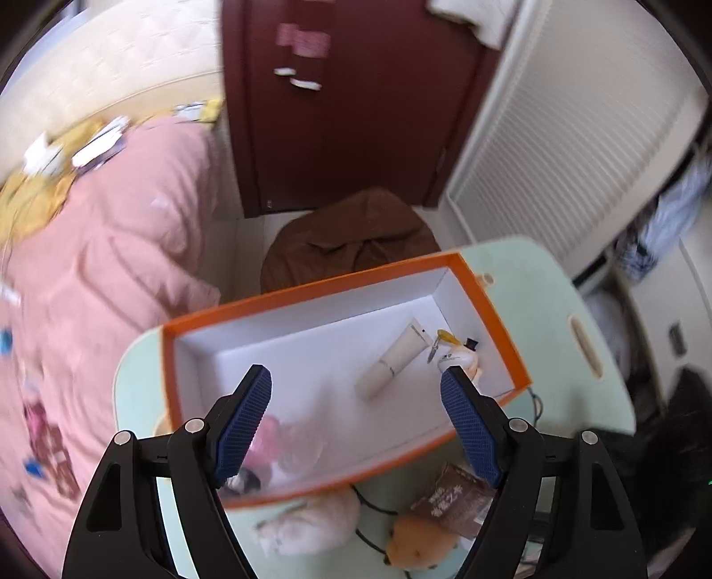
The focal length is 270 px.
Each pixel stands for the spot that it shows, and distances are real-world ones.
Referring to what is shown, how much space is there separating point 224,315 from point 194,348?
0.049 m

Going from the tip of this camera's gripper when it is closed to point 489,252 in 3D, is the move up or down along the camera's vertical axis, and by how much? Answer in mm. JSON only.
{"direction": "up", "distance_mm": 93}

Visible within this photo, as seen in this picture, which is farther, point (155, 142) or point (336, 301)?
point (155, 142)

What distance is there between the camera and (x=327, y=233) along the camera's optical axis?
2.302 feet

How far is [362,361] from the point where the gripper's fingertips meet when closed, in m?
0.098

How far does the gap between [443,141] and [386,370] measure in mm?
905

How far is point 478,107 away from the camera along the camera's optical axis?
0.683 meters

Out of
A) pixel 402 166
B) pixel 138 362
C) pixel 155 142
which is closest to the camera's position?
pixel 138 362

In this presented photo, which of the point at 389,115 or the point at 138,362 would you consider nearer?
the point at 138,362

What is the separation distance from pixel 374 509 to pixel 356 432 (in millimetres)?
66

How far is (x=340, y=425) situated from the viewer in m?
0.197

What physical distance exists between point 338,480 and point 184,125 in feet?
2.318

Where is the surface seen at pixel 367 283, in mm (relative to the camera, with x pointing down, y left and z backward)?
(-12, -10, -207)

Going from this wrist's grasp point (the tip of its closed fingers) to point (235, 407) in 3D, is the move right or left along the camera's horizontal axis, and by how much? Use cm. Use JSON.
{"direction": "left", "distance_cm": 3.9}

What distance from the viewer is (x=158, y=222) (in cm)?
34.2

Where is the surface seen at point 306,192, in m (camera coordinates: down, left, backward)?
(-0.386, 0.171, -0.938)

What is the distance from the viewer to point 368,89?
0.618m

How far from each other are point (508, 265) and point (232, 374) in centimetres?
33.6

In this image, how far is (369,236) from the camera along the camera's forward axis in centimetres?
69.4

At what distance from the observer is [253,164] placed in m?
0.775

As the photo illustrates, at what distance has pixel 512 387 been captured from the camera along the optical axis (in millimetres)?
177

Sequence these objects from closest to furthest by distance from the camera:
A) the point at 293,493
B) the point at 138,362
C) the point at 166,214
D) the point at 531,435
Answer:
the point at 531,435 → the point at 293,493 → the point at 138,362 → the point at 166,214

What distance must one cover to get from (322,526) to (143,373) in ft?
0.673

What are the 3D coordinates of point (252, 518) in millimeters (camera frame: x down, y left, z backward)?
(169, 78, -148)

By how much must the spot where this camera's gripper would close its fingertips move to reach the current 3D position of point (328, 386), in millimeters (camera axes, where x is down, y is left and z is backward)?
(36, 20, -81)

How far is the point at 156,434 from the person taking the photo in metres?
0.170
